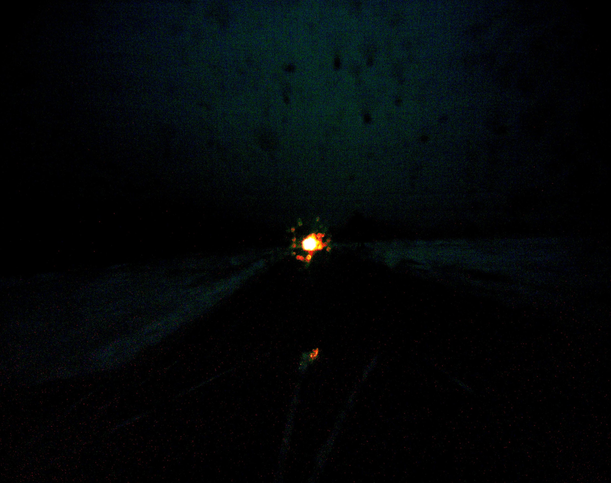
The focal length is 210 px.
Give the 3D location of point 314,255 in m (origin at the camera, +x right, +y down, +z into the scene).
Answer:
(0.93, 1.40, 25.21)

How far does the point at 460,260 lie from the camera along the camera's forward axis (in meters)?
15.6

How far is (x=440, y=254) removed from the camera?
798 inches

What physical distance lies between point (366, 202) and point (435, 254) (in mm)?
11531

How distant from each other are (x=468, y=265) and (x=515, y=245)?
17.9 m

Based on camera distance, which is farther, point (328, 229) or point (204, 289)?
point (328, 229)

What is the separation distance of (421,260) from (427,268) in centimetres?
511

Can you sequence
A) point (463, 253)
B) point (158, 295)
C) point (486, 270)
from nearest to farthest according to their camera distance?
point (158, 295), point (486, 270), point (463, 253)

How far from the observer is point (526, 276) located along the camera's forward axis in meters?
8.61

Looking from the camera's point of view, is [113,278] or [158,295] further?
[113,278]

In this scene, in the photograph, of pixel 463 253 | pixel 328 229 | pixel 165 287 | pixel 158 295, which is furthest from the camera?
pixel 328 229

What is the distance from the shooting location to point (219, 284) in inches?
428

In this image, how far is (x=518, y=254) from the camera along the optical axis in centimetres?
1653

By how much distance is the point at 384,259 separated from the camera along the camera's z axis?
66.0 ft

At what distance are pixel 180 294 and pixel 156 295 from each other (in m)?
1.00

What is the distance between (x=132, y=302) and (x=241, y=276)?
511 cm

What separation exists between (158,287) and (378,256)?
779 inches

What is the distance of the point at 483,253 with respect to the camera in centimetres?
1918

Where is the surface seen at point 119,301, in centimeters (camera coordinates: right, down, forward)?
(-761, 232, 873)

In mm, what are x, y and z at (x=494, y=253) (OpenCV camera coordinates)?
(15966, 799, 18251)

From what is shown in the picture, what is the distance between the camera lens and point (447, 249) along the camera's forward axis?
26.6 metres

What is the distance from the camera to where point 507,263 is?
12671 millimetres

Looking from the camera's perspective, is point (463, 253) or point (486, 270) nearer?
point (486, 270)
